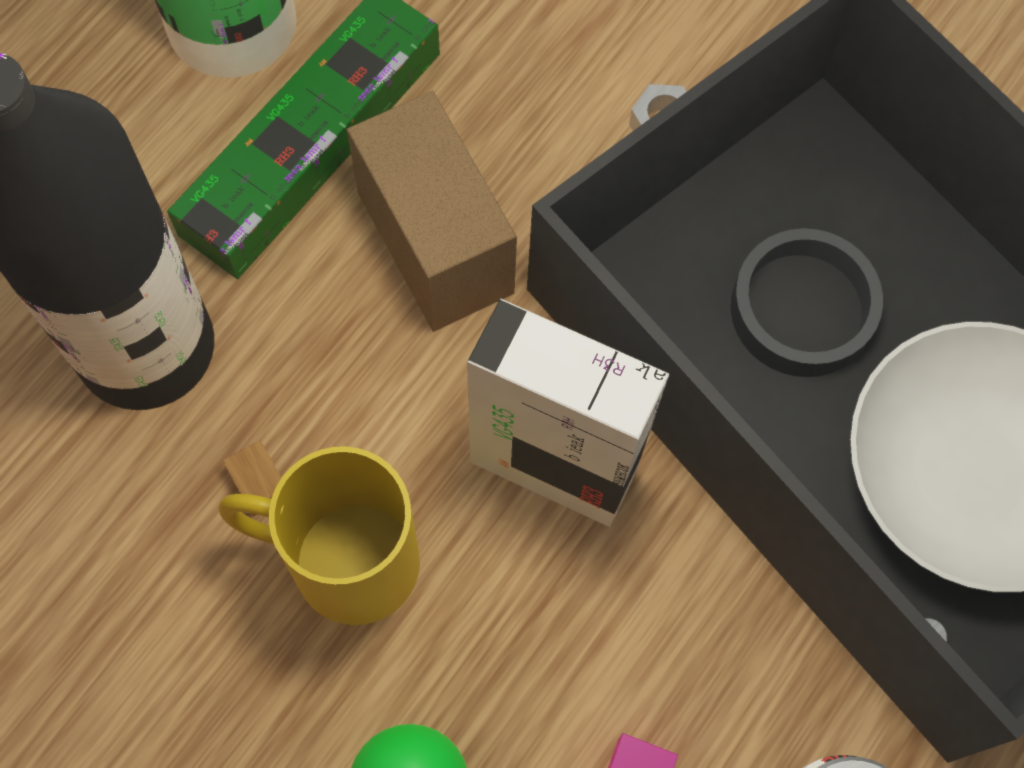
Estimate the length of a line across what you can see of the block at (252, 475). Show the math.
Actual span ≈ 2.5 cm
Edge pixels: (236, 485), (273, 464)
Apparent span = sqrt((273 - 236)^2 + (485 - 464)^2) = 43 px
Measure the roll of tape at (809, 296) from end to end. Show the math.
Actual span ≈ 9.5 cm
Edge pixels: (779, 371), (834, 235)
Apparent span = sqrt((834 - 779)^2 + (371 - 235)^2) = 147 px
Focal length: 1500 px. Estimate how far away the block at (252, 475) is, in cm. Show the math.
Depth = focal length * actual span / apparent span = 1500 * 2.5 / 43 = 87.2 cm
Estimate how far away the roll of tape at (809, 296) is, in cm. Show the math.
Depth = focal length * actual span / apparent span = 1500 * 9.5 / 147 = 96.9 cm
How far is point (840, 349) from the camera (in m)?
0.917
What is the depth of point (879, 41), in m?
0.929
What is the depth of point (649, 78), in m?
1.010
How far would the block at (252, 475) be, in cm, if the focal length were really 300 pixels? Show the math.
Depth = focal length * actual span / apparent span = 300 * 2.5 / 43 = 17.4 cm
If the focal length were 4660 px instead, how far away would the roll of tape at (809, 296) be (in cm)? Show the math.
Depth = focal length * actual span / apparent span = 4660 * 9.5 / 147 = 301.2 cm
